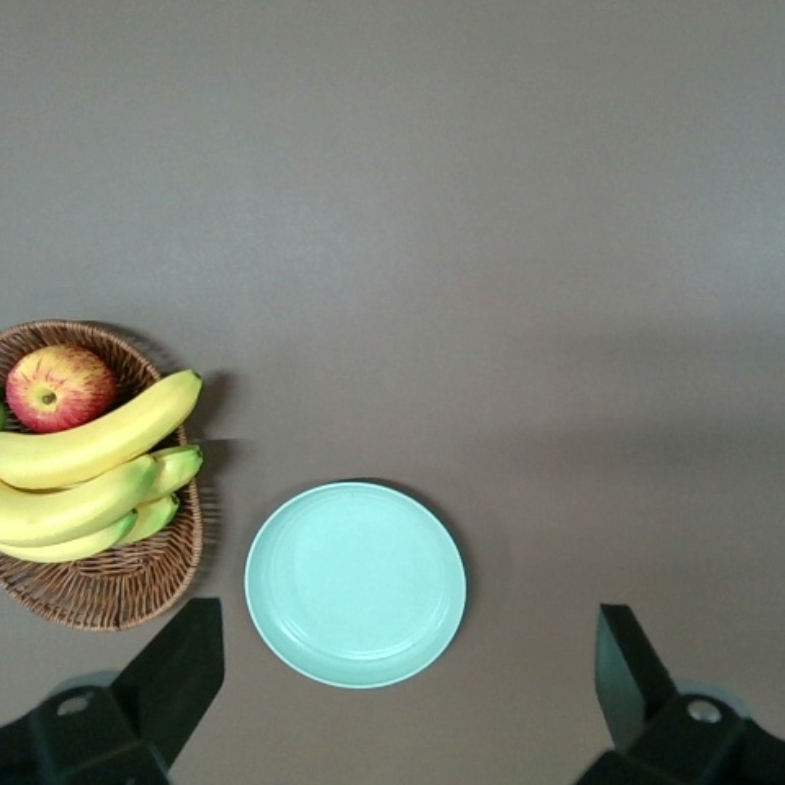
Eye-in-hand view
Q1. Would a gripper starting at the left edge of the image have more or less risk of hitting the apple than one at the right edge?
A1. more

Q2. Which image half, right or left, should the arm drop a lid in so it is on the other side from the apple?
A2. right

